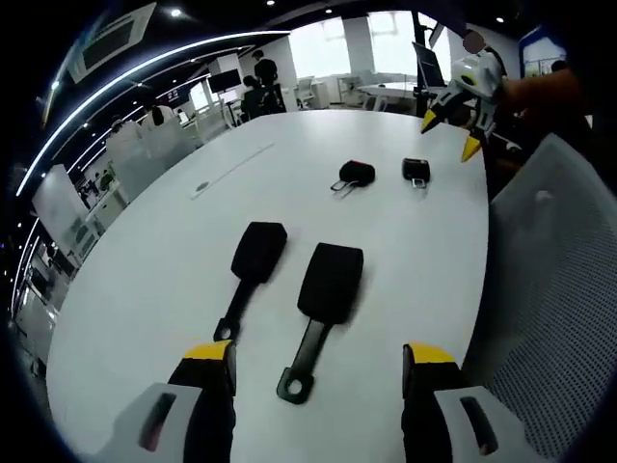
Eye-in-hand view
Input: Between the point at 254,177 and the point at 463,246, which is nearer the lens? Tell me briefly.
Output: The point at 463,246 is nearer the lens.
Input: Is the distance from the camera to the point at 278,292 smaller than the distance from the camera to the point at 338,87?
Output: Yes
Input: Could you tell me how far apart the point at 363,397 and the point at 276,131 really are? Tell me briefly.
Output: The distance is about 70cm.
Input: Tell me the distance from the viewpoint to the point at 363,397. Tell me briefly.
Output: 13cm.
Input: What depth would a depth sensor at the camera report for the point at 276,131? Tell me briefly.
Output: It's about 59cm away.
Input: Give me the depth of the point at 352,316. Tell me briefly.
Output: 18cm, roughly.
